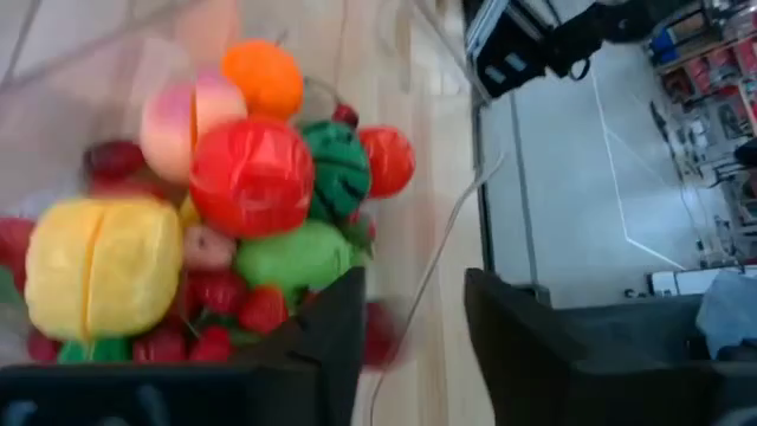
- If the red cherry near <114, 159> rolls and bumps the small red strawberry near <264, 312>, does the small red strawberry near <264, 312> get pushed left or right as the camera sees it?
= right
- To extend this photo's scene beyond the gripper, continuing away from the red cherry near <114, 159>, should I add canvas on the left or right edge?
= right
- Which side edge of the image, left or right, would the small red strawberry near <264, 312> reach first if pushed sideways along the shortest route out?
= left
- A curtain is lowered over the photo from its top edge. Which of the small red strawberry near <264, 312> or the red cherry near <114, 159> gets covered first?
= the red cherry
